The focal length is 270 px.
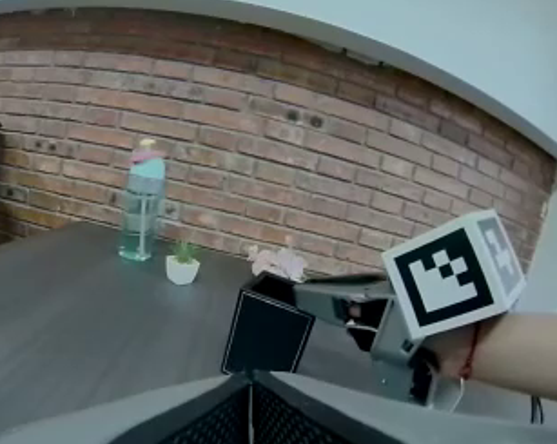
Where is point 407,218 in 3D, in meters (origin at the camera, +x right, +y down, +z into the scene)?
(0.430, -0.015, 0.876)

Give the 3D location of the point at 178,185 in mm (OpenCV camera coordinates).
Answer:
(-300, -112, 791)

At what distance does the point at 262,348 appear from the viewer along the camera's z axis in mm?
297

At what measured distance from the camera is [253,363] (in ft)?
0.991

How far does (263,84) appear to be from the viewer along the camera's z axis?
0.772 m

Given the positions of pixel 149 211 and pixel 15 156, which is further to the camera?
pixel 15 156

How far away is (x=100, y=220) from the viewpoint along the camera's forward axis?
77.9cm

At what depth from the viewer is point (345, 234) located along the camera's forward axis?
2.832 feet

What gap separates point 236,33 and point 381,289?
0.845 m

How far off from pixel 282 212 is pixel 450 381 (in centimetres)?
66.9

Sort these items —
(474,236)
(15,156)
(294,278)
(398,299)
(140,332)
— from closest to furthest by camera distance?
(474,236), (398,299), (140,332), (294,278), (15,156)

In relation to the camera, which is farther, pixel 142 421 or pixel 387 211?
pixel 387 211

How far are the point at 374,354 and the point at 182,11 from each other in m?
0.937

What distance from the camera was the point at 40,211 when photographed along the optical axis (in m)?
0.751

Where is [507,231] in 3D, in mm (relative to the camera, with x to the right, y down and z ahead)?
(912, 24, 928)

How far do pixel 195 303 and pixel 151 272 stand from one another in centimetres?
14.9

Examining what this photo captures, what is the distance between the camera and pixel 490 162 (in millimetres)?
877

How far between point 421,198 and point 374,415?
3.043 ft

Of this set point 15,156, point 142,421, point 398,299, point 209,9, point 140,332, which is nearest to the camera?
point 142,421

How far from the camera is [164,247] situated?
0.740 metres

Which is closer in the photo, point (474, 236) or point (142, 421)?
point (142, 421)

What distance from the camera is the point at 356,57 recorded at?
0.773m

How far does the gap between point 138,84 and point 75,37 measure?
1.048 ft
